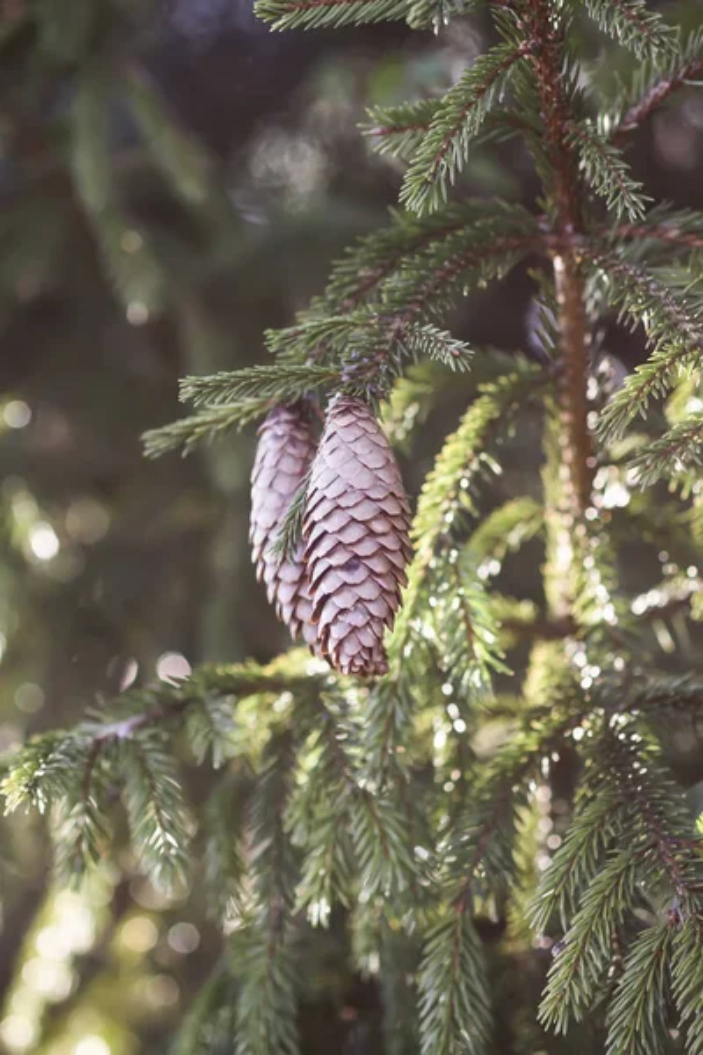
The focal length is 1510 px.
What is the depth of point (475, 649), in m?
0.665
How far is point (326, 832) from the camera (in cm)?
68.2
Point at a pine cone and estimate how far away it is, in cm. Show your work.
Location: (355, 537)
Endpoints: (352, 400), (355, 670)
Apparent size = √((355 − 352)² + (670 − 400)²) = 270 px
Physical size ≈ 10.6 cm
Distance = focal length × physical size ÷ apparent size = 1510 × 10.6 ÷ 270 = 59.3 cm
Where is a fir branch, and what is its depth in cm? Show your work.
Location: (461, 473)
Endpoints: (394, 639), (524, 364)
Apparent size = √((524 − 394)² + (639 − 364)²) = 304 px
Physical size ≈ 14.0 cm
Distance = focal length × physical size ÷ apparent size = 1510 × 14.0 ÷ 304 = 69.5 cm
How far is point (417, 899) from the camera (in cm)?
67.8
